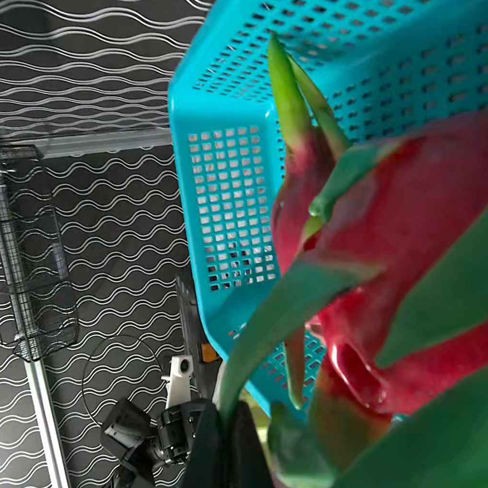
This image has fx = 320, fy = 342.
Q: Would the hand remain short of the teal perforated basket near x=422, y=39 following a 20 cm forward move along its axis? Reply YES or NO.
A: NO.
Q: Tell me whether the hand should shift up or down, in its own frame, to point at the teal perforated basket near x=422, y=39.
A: Up.
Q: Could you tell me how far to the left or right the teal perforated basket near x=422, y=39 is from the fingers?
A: Right 11.0 cm.
